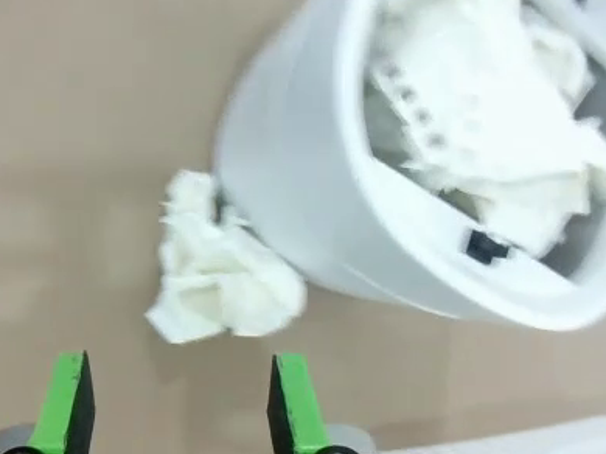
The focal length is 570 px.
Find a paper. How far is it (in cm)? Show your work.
Location: (224, 283)
Edges: (159, 253), (299, 276)
Size in pixels = √((299 - 159)² + (276 - 253)²) = 142 px
Physical size ≈ 6.0 cm
Distance from the camera = focal length · physical size / size in pixels = 570 · 6.0 / 142 = 24.1 cm
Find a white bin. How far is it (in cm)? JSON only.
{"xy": [359, 229], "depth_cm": 14.3}
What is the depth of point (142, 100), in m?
0.246
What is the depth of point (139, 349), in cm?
24.6
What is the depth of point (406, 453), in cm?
27.3
